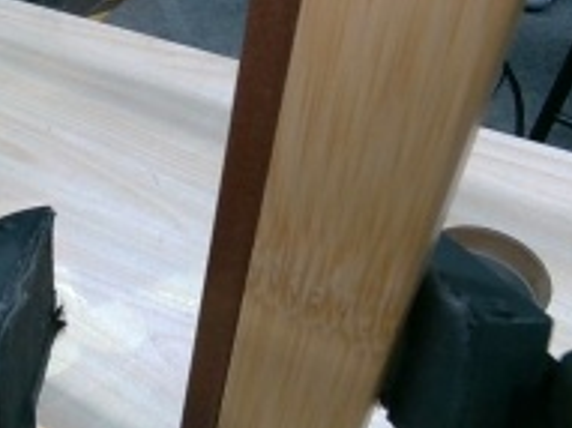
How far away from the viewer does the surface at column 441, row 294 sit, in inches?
3.0 in
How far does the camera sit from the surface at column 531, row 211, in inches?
11.9 in
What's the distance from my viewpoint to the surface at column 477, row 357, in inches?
2.9 in
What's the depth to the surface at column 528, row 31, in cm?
148.5 cm
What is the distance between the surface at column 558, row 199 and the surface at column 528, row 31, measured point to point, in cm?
129.3 cm
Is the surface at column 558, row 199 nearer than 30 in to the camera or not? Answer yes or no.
yes
